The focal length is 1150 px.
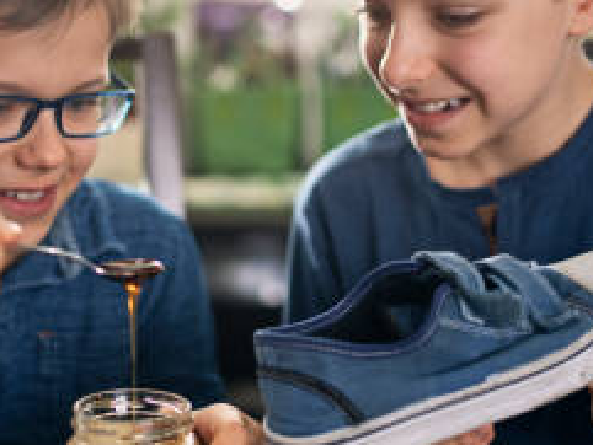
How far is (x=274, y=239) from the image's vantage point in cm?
251

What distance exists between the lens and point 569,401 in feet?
3.64

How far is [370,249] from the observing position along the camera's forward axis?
1.23 meters

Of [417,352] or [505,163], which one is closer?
[417,352]

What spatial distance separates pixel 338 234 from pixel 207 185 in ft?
5.75

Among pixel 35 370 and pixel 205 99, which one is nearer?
pixel 35 370

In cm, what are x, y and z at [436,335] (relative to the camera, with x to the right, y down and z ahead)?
(9, 7, 72)

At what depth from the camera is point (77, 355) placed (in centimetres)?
110

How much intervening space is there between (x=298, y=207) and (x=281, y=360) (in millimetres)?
587

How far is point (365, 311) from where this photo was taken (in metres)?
0.81

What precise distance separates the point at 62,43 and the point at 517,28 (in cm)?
41

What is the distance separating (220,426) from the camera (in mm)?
813

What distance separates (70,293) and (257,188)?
1.81 m

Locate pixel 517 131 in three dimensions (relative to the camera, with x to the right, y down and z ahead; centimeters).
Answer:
(22, -9, 117)

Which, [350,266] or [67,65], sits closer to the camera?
[67,65]

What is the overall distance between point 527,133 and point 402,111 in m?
0.13

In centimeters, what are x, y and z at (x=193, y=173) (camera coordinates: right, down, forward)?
(-29, -14, 318)

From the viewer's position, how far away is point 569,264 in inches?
31.7

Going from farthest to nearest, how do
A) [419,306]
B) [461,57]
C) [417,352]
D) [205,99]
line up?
[205,99]
[461,57]
[419,306]
[417,352]

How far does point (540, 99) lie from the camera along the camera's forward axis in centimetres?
114

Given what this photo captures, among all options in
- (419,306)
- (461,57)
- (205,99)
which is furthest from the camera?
(205,99)

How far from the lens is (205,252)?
8.38ft

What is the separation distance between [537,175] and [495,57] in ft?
0.51
